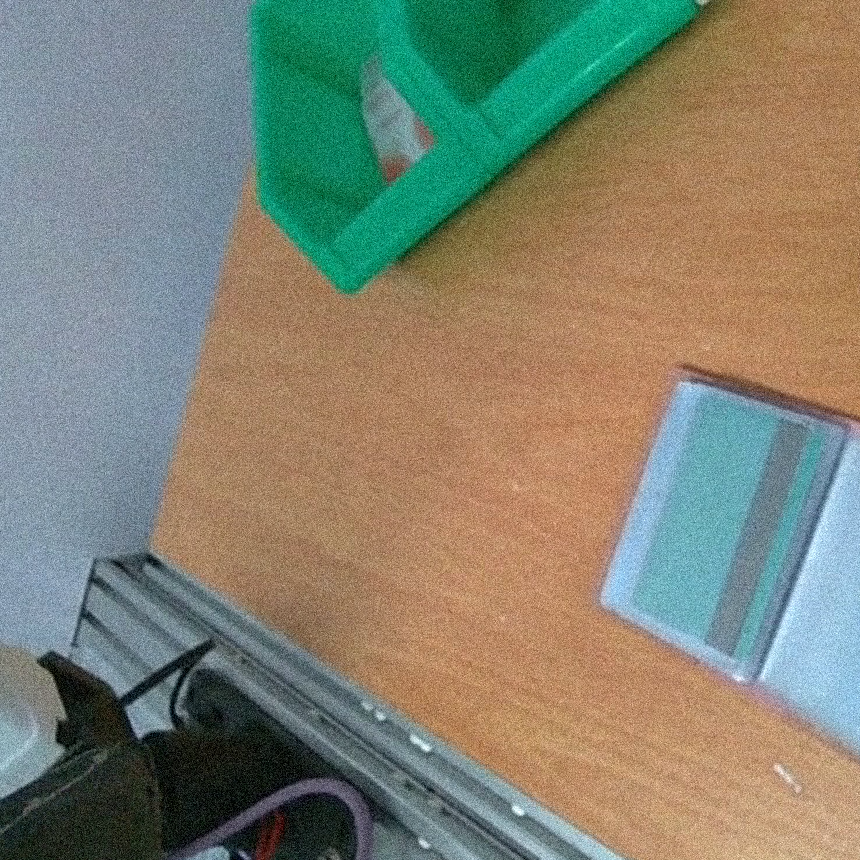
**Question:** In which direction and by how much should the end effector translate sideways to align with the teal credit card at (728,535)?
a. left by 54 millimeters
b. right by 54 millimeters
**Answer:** b

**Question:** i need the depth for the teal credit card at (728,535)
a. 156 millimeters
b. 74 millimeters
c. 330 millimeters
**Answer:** c

